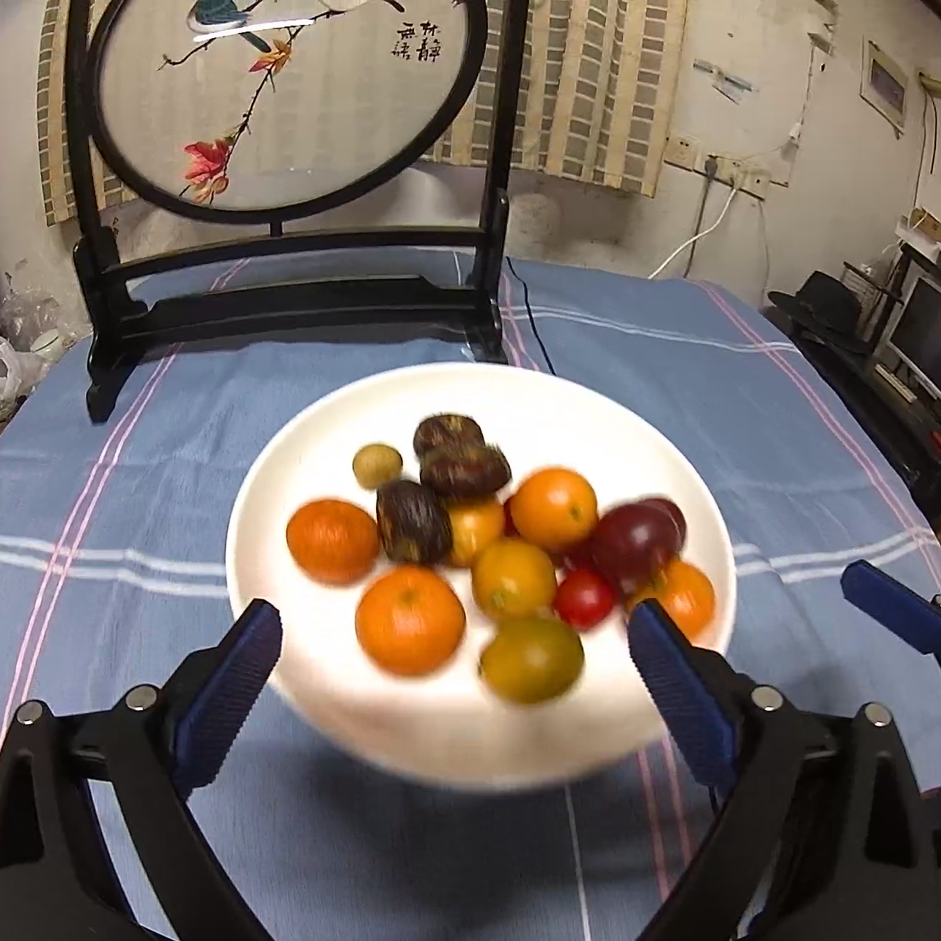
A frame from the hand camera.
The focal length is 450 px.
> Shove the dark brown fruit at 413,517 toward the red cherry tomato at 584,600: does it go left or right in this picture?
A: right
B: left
A
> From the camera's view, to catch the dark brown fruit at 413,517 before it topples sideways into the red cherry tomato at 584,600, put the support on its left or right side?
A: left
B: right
B
